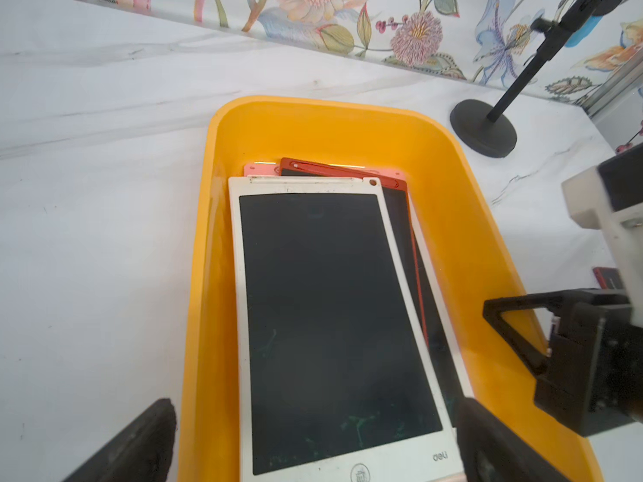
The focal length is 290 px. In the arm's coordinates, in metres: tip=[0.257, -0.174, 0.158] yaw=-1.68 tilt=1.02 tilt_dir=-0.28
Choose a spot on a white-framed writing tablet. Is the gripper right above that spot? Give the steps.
White-framed writing tablet: at (333, 322)
Spot straight below the gripper: (272, 426)
Error right in the image ≈ 0.044 m
Error up in the image ≈ 0.069 m
Image right, in the arm's axes = (cos(yaw), sin(yaw)) = (cos(-1.68), sin(-1.68)) = (-0.109, -0.994)
Image up, in the arm's axes = (-sin(yaw), cos(yaw)) = (0.994, -0.109)
Move = error right * image right + error up * image up = 0.044 * (-0.109, -0.994) + 0.069 * (0.994, -0.109) = (0.064, -0.051) m
Goal = tip + move = (0.257, -0.174) + (0.064, -0.051) = (0.321, -0.225) m
Distance to move = sqrt(0.064^2 + (-0.051)^2) = 0.082 m
Lined up (within 0.02 m)? 0.082 >= 0.02, so no
